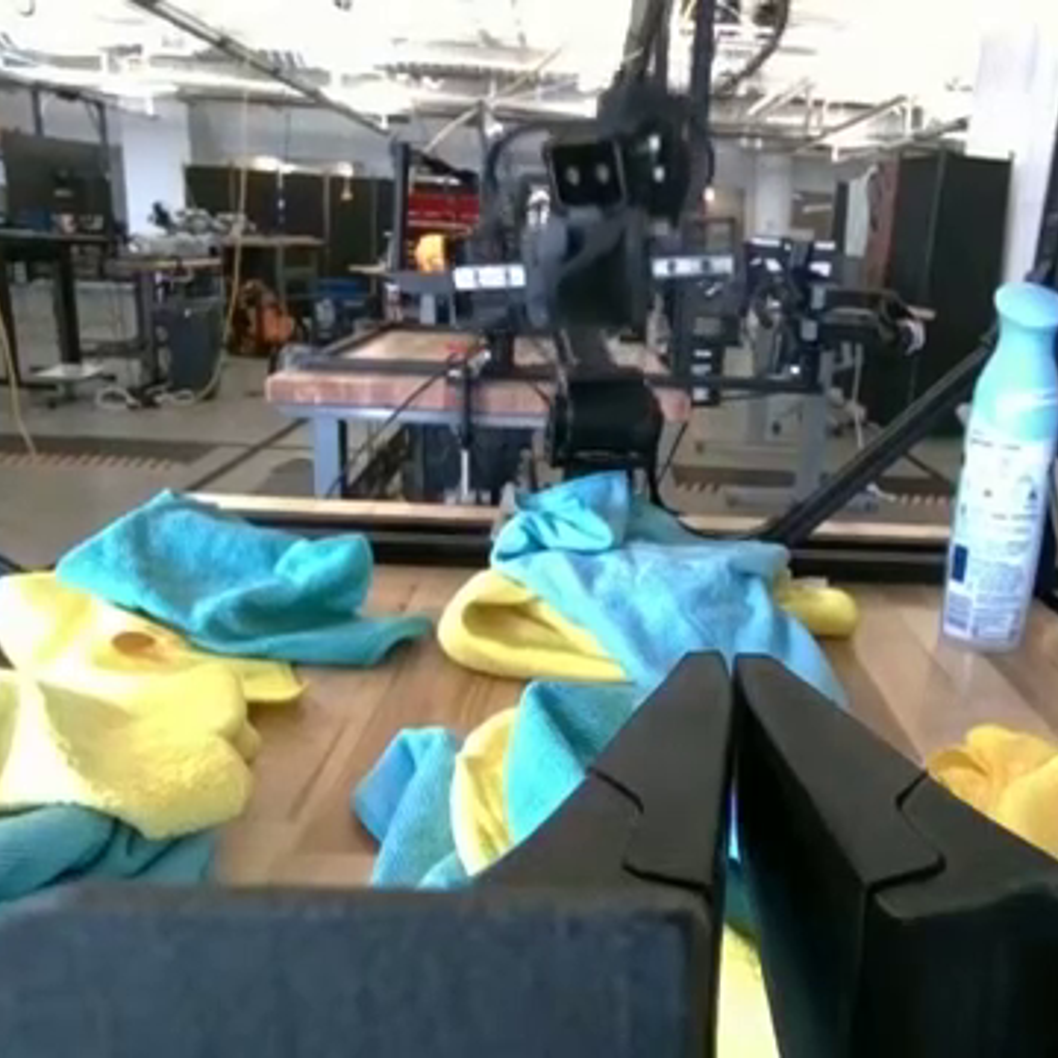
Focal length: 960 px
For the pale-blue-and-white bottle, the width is 5.4 centimetres.
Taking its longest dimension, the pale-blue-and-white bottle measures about 24.4 centimetres.
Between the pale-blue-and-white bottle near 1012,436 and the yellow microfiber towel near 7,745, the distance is 55.8 centimetres.
